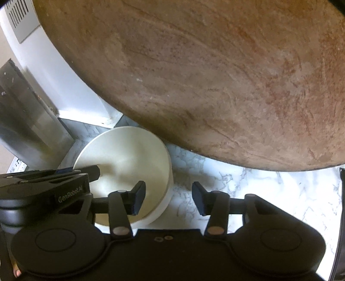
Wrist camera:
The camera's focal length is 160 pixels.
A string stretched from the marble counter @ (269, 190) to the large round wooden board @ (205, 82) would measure 6.4 inches.
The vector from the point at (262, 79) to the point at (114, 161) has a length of 6.6 inches.
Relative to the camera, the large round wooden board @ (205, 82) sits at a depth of 3.9 inches.
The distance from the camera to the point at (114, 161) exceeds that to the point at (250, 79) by 3.7 inches.
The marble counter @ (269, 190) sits 6.8 inches from the camera.
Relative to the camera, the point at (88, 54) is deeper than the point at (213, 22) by 1.3 inches.
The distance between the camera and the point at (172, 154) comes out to 8.8 inches.
